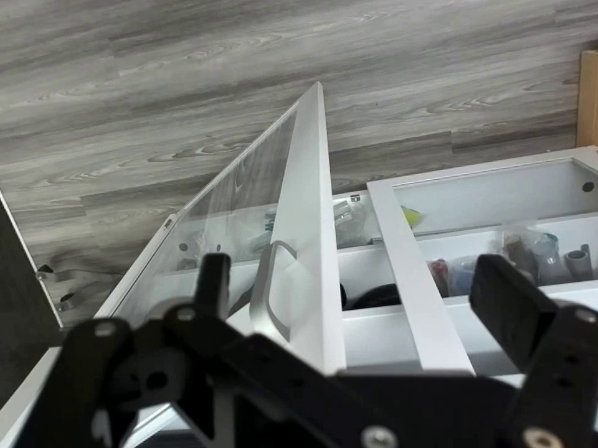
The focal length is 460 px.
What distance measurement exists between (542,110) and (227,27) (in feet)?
3.13

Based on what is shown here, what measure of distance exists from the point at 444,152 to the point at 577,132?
1.224 feet

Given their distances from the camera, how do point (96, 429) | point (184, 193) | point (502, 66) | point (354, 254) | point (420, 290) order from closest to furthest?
point (96, 429), point (420, 290), point (354, 254), point (502, 66), point (184, 193)

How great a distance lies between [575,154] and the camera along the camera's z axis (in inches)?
51.50

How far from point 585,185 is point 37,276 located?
1.83 m

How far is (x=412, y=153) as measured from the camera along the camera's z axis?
146.0 cm

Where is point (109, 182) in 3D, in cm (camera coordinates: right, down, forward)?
(-65.3, -14.3, 153.1)

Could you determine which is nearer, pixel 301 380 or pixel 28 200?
pixel 301 380

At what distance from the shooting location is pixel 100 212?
1.58 m

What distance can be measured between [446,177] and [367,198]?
23.9 centimetres

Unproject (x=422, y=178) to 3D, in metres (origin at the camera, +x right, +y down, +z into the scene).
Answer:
(0.356, -0.132, 1.363)

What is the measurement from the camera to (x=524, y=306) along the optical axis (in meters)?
0.14

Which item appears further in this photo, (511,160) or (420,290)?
(511,160)

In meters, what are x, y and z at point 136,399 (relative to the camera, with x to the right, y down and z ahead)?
(-0.040, 0.043, 0.110)

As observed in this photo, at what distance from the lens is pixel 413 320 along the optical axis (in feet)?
2.41

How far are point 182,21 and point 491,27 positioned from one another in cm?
87.4

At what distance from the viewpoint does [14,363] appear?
188.5 centimetres

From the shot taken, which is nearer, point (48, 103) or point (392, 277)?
point (392, 277)

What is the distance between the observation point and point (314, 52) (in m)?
1.35

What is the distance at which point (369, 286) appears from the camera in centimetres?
110.8

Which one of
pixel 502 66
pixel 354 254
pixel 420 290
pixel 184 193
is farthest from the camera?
pixel 184 193

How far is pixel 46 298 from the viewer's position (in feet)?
5.70

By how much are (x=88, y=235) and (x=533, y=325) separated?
1.70 meters
